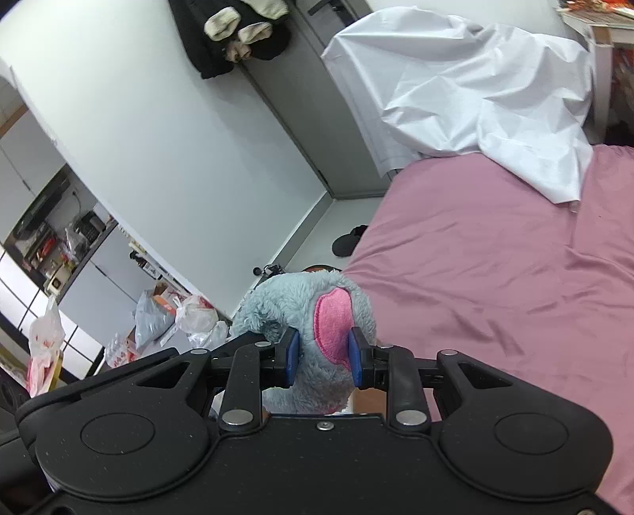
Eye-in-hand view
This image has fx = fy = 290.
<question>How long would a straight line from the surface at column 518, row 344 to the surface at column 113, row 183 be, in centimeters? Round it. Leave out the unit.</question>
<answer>131</answer>
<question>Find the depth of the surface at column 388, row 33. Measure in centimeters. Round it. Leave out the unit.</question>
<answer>56</answer>
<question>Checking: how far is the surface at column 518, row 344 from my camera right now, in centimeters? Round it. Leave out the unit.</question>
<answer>26</answer>
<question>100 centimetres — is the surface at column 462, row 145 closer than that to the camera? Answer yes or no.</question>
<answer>Yes.</answer>
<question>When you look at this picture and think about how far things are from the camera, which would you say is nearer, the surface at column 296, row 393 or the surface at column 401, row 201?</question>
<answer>surface at column 296, row 393</answer>
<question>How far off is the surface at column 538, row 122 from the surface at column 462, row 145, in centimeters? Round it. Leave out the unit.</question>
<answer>19</answer>
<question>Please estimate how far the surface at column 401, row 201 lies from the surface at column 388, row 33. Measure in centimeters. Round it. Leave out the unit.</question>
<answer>45</answer>
